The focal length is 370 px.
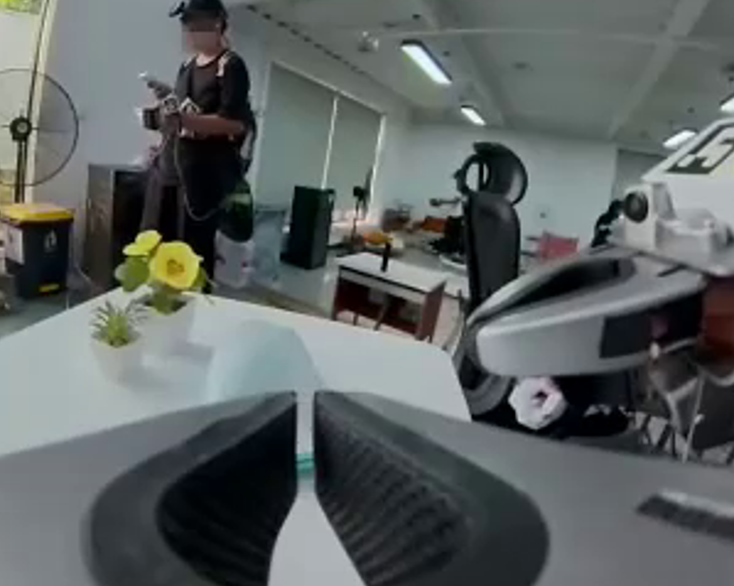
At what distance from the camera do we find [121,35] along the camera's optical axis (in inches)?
77.75

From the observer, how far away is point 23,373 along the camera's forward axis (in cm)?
31.7

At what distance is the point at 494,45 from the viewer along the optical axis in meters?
3.12

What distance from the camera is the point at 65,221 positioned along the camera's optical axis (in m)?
1.79

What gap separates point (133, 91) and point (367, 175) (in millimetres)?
3493

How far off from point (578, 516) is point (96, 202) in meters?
2.74

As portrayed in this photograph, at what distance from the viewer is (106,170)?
1.89m

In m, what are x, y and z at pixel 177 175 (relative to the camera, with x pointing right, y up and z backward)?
(-0.847, 0.512, -1.458)

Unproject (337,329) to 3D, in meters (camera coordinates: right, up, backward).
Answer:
(-0.049, -0.064, -0.640)

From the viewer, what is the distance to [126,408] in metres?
0.34

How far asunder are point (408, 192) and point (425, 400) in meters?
5.04

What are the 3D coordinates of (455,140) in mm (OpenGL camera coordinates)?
(1306, 2108, -4948)

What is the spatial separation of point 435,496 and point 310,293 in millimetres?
3510

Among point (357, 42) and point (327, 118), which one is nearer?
point (357, 42)

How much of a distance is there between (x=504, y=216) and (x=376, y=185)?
441.1cm

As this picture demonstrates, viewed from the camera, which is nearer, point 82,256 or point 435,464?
point 435,464

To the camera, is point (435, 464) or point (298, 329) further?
point (298, 329)

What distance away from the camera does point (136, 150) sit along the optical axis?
245.7cm

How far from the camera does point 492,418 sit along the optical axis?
3.399 ft

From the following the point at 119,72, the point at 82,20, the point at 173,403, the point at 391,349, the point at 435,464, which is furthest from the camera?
the point at 119,72

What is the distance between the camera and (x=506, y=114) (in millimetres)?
4647

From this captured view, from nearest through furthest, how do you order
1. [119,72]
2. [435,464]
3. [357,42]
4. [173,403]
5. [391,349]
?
[435,464]
[173,403]
[391,349]
[119,72]
[357,42]

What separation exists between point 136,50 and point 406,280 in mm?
2693
